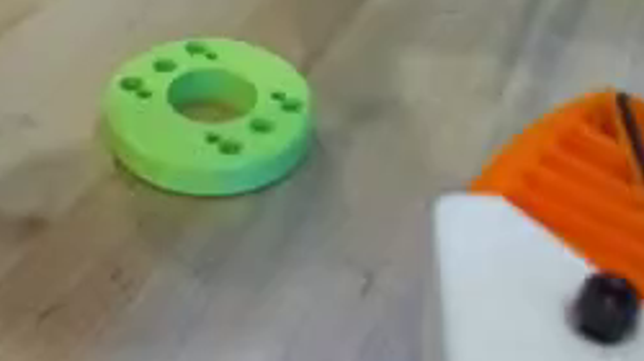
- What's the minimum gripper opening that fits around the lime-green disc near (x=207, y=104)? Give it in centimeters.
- I'd put it at 8.5 cm.
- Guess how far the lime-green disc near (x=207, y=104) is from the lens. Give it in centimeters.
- About 42.1 cm from the camera.
